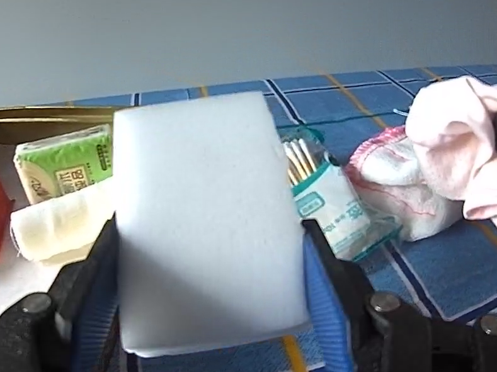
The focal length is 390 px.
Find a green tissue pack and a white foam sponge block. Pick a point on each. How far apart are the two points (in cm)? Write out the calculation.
Green tissue pack: at (58, 165), depth ≈ 23.3 cm
White foam sponge block: at (209, 227), depth ≈ 10.9 cm
Offset in the image plane ≈ 9.7 cm
Depth offset = 23.3 − 10.9 = 12.4 cm
Distance = √(offset in the image plane² + depth offset²) = √(9.7² + 12.4²) = 15.7 cm
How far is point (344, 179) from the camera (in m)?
0.226
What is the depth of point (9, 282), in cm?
19.2
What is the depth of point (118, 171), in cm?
12.2
